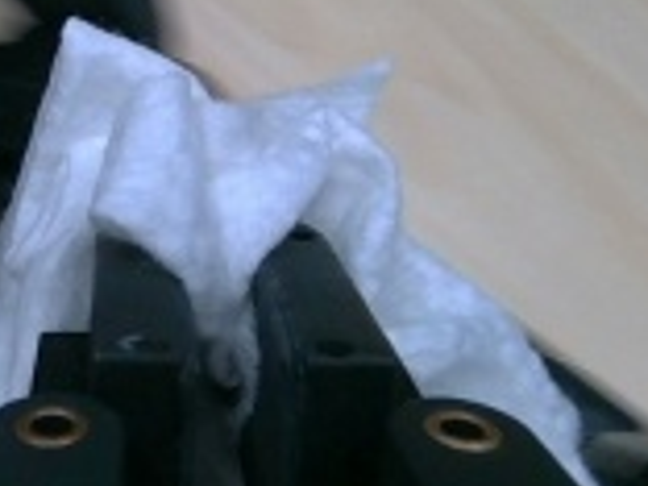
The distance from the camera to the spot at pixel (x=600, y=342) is 6.8 inches.
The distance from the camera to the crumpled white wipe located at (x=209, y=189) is 3.7 inches.
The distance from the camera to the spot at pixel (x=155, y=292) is 3.1 inches.
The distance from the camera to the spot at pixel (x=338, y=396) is 2.9 inches.
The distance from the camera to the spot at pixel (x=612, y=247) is 7.4 inches.
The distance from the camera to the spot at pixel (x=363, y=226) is 4.1 inches.
